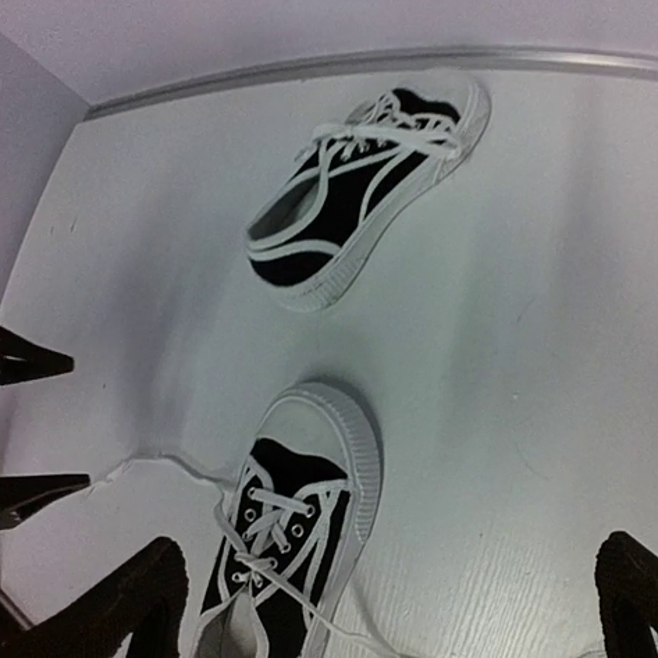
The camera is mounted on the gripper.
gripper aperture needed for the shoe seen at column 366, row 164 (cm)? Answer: 8.9cm.
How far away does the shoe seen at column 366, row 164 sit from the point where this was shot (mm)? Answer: 331mm.
